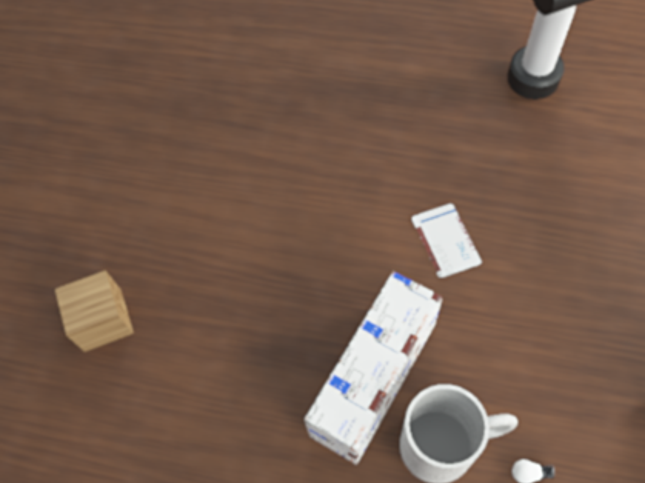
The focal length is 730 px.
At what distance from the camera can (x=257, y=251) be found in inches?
34.88

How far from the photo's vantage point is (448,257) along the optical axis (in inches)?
34.24

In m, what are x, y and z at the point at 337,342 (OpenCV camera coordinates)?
(0.018, 0.115, 0.831)

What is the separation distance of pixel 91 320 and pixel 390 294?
0.325 m

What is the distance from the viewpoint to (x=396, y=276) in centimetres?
77.0

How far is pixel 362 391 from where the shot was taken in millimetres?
718

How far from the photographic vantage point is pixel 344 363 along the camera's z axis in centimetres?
73.1

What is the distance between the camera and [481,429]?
0.703 m

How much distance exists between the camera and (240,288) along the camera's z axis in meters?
0.866

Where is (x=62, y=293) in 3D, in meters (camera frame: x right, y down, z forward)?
(-0.289, 0.057, 0.810)

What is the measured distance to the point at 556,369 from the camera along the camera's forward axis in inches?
31.72

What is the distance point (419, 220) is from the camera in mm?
893

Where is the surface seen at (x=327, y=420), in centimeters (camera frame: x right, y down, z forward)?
(0.5, 17.4, 70.7)
